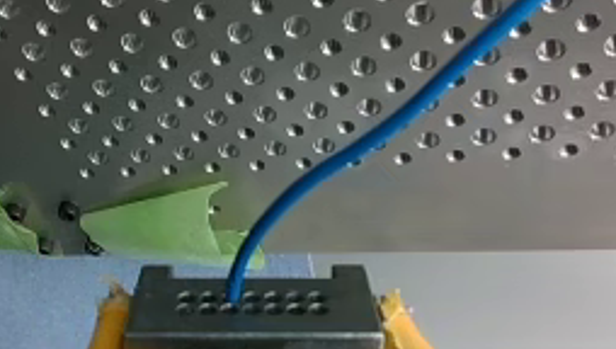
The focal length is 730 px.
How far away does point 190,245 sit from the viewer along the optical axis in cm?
35.3

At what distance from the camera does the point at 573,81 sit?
263 mm

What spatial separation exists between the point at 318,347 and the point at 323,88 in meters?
0.164

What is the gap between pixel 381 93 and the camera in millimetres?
275

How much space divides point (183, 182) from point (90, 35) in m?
0.087

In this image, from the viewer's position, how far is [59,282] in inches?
17.22

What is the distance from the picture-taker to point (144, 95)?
28.5cm

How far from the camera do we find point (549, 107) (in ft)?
0.899

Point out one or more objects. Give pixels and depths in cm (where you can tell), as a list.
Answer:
- blue cable [401,117]
- perforated table [86,20]: 25.7 cm

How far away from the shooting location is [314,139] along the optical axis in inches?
11.71

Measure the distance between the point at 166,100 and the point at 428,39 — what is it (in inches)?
4.03

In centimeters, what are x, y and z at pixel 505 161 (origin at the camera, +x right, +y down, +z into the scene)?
(7.7, -0.5, 29.9)

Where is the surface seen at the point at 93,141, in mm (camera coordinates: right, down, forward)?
(-92, -14, 309)

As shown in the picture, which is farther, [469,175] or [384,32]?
[469,175]

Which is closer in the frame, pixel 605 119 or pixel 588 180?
pixel 605 119

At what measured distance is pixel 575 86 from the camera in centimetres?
26.5

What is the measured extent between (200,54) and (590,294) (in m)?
0.413

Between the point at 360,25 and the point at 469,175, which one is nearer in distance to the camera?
the point at 360,25
